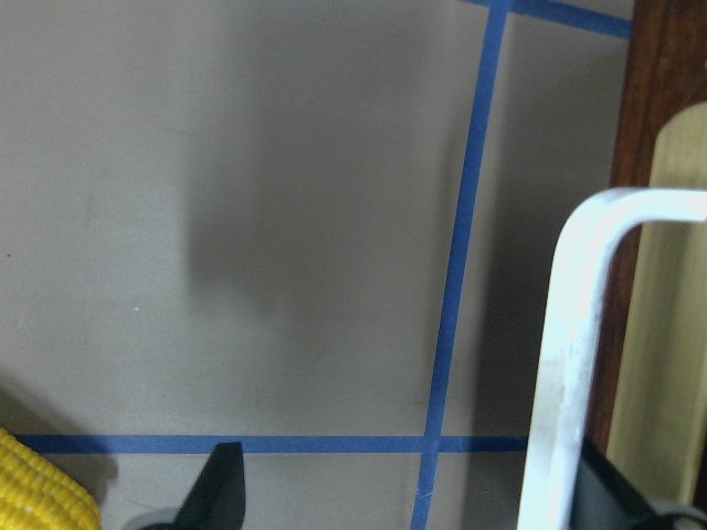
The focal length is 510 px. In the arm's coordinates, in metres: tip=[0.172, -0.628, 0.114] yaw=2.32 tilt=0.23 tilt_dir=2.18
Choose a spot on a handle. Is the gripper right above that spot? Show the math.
Handle: pixel (563, 331)
Where the gripper would land: (331, 345)
Offset right in the image ~ 0.034 m
Offset up in the image ~ 0.044 m
Image right, in the arm's axes = (cos(yaw), sin(yaw)) = (cos(2.32), sin(2.32)) = (-0.681, 0.732)
Image up, in the arm's axes = (-sin(yaw), cos(yaw)) = (-0.732, -0.681)
Move = offset right * image right + offset up * image up = 0.034 * (-0.681, 0.732) + 0.044 * (-0.732, -0.681) = (-0.055, -0.005) m
Goal = tip + move = (0.172, -0.628) + (-0.055, -0.005) = (0.117, -0.633) m
Distance to move = sqrt((-0.055)**2 + (-0.005)**2) = 0.055 m
Lined up (within 0.02 m)? 0.055 >= 0.02, so no
